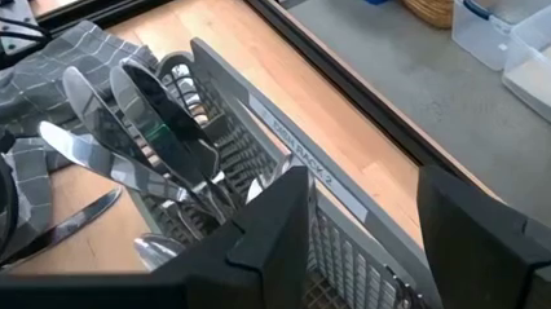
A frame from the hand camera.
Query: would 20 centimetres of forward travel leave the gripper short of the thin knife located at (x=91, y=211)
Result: Yep
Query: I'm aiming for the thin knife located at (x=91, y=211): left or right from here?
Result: Left
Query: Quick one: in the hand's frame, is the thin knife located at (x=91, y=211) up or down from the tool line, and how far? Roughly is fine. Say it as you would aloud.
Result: Down: nineteen centimetres
